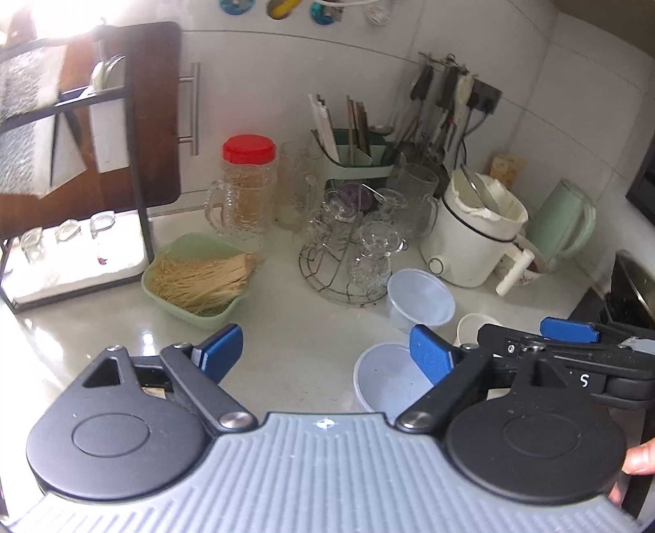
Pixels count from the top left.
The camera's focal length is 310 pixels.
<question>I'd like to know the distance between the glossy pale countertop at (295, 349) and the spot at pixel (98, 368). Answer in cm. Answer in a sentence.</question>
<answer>Taking depth into account, the glossy pale countertop at (295, 349) and the spot at pixel (98, 368) are 35.6 centimetres apart.</answer>
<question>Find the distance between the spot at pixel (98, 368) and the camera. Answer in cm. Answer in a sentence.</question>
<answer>Seen from the camera, the spot at pixel (98, 368) lies at a depth of 7.1 centimetres.</answer>
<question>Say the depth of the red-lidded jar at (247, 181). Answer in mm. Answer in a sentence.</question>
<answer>The range from the camera to the red-lidded jar at (247, 181) is 468 millimetres.</answer>
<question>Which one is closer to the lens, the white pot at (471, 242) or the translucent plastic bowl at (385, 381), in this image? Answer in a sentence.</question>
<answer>Between the white pot at (471, 242) and the translucent plastic bowl at (385, 381), the one that comes first in depth is the translucent plastic bowl.</answer>
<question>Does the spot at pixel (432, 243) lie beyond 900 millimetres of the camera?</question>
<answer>No</answer>
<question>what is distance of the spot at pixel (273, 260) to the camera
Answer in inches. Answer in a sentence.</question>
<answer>The spot at pixel (273, 260) appears at a camera distance of 21.0 inches.</answer>
